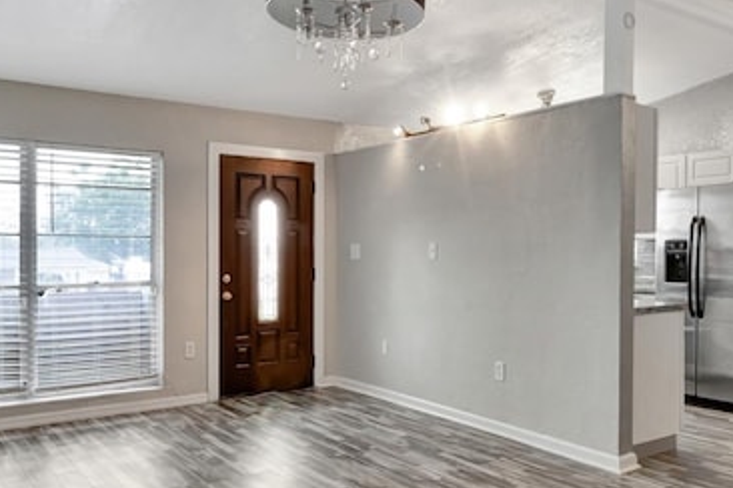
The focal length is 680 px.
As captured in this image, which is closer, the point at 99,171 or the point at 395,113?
the point at 99,171

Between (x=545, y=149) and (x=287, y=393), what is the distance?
10.6ft

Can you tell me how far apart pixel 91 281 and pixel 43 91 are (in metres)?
1.50

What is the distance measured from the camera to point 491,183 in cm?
502

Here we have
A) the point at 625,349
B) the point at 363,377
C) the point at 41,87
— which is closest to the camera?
the point at 625,349

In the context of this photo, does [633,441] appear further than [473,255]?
No

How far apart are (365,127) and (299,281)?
1.72 metres

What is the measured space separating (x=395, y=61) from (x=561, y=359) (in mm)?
2666

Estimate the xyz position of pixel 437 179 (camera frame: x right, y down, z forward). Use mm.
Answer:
(578, -528, 5545)

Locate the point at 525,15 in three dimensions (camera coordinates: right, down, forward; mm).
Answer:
(1125, -1620, 4849)

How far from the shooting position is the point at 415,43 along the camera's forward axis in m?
5.14

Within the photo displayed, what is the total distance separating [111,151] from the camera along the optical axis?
215 inches

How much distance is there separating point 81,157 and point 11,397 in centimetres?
191

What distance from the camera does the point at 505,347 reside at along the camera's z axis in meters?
4.85

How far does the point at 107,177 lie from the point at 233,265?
1.30 meters

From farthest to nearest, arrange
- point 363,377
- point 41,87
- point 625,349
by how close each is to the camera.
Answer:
point 363,377 > point 41,87 > point 625,349

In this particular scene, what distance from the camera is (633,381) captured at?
4213 mm

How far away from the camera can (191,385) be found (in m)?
5.79

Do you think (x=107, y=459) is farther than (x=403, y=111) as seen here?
No

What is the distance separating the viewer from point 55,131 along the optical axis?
17.0 feet

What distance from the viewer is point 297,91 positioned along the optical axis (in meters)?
5.79

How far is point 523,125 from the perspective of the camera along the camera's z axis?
4.77 m

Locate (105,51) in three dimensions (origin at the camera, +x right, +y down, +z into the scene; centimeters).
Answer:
(-180, -132, 467)
